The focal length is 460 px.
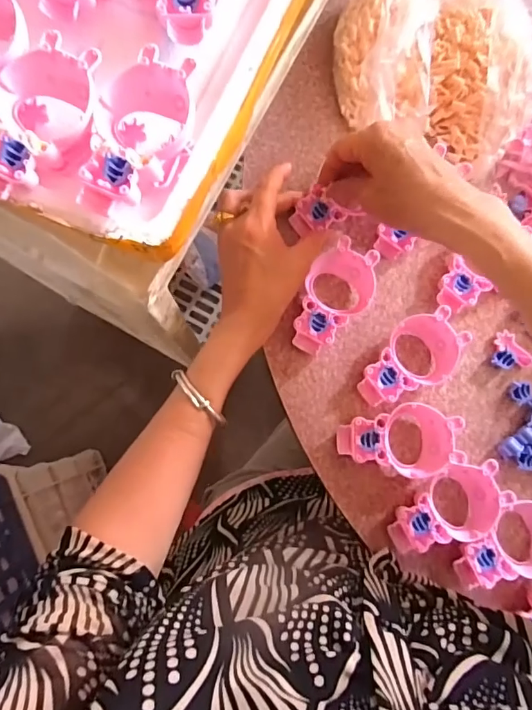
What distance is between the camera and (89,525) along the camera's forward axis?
0.34m

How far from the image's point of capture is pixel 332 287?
41.5 centimetres

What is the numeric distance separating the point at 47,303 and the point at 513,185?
106.0 cm

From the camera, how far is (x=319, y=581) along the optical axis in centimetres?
31.0

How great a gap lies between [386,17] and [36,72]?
30.0 centimetres

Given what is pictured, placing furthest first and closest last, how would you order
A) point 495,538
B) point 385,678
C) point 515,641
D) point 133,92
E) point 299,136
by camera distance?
point 299,136 → point 495,538 → point 133,92 → point 515,641 → point 385,678

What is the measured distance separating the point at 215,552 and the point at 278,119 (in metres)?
0.43

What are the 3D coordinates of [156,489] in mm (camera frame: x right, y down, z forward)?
(-82, 101, 350)

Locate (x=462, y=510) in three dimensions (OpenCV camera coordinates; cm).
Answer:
(17.1, 13.5, 39.7)

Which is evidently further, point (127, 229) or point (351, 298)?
point (351, 298)

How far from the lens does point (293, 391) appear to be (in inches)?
15.73

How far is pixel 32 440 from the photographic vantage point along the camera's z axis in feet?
3.69

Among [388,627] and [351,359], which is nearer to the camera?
[388,627]

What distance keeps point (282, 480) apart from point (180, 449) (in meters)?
0.23

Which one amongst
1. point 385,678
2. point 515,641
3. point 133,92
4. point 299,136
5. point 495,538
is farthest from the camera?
point 299,136

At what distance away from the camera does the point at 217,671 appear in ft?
0.73

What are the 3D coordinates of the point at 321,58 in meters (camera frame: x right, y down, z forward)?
(0.056, -0.299, 0.446)

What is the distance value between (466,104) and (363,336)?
24.6 cm

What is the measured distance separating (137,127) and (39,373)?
0.99m

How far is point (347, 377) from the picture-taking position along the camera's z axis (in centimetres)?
40.5

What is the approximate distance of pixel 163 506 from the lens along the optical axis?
35.0 centimetres

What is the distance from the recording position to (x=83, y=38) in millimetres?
304

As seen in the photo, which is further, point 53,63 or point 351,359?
point 351,359
